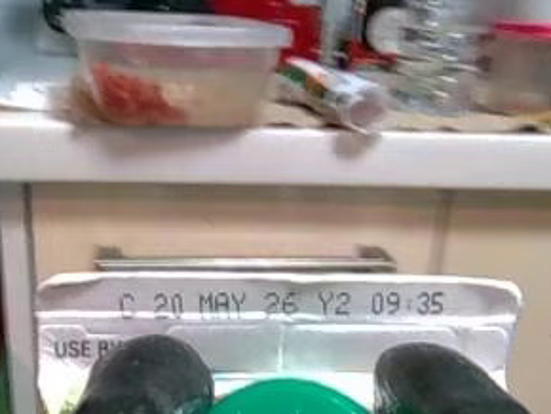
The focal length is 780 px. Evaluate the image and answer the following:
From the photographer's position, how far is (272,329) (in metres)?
0.116

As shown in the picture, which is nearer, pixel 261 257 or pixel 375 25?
pixel 261 257

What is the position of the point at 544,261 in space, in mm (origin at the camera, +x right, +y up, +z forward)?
(202, -42, 597)

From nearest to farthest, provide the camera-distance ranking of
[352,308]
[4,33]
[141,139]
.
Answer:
[352,308]
[141,139]
[4,33]

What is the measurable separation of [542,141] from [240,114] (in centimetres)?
21.4

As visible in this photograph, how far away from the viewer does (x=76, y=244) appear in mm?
513

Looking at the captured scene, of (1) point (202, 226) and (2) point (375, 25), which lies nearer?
(1) point (202, 226)

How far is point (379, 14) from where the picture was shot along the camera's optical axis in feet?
3.148

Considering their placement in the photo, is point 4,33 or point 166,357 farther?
point 4,33

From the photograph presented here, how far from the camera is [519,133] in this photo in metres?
0.557

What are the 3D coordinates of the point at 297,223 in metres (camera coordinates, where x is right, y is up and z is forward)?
(0.014, -0.012, 0.542)

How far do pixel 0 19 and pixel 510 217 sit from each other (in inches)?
25.91

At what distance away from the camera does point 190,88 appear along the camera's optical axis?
47.7cm

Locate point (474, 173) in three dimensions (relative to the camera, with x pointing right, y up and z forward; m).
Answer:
(0.136, 0.021, 0.550)

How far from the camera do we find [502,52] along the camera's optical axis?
1.954 feet

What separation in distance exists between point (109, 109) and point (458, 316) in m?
0.391

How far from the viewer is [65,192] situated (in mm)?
500

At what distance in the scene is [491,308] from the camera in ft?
0.391

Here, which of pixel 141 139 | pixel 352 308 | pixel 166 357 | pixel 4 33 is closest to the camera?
pixel 166 357

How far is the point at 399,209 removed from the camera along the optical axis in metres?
0.557

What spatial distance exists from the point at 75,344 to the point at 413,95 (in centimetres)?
52.3

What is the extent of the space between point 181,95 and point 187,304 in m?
0.375

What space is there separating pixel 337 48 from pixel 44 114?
1.752ft
